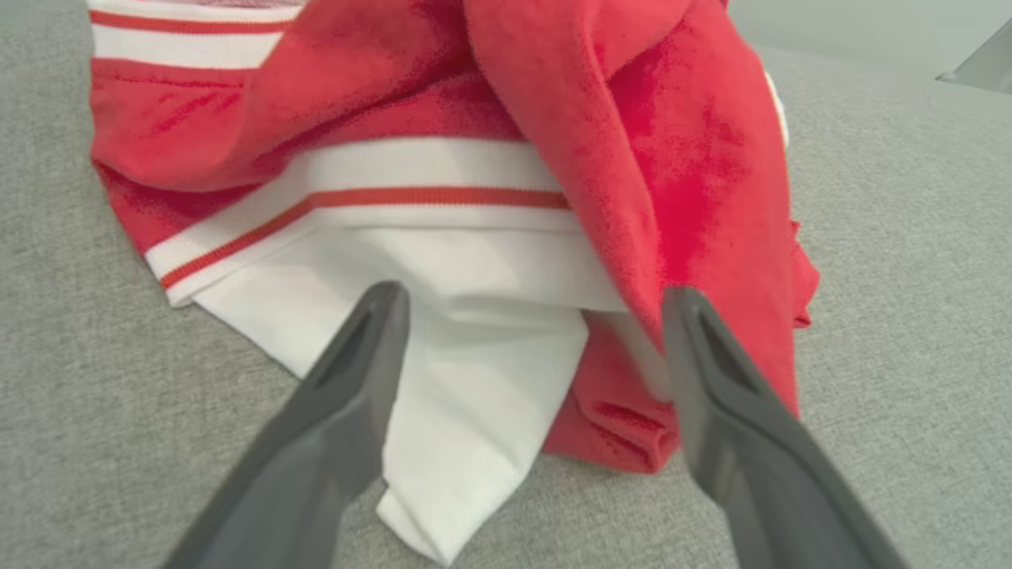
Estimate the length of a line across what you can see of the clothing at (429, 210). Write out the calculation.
Real size: about 13.8 cm
Opposite edges: (200, 303), (765, 76)
Apparent size = sqrt((765 - 200)^2 + (303 - 76)^2) = 609 px
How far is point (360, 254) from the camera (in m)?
0.143
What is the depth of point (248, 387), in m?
0.152
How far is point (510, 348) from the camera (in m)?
0.146
